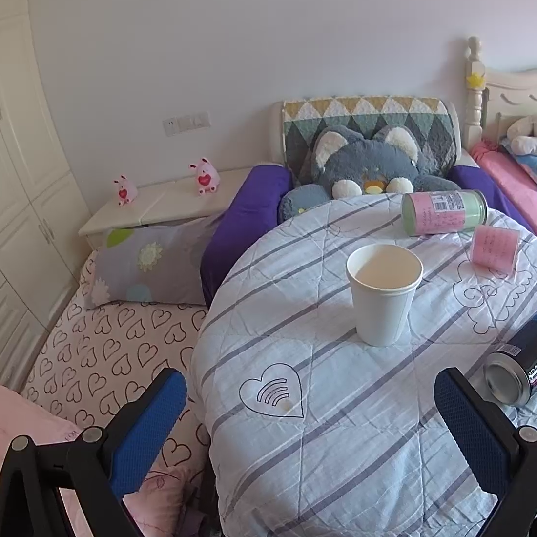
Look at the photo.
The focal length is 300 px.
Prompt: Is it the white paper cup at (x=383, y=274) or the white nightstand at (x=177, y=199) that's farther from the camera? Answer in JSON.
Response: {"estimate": "white nightstand"}

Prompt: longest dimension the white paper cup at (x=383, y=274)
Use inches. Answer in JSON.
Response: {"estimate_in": 4.1}

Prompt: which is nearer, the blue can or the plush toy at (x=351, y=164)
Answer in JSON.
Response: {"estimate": "blue can"}

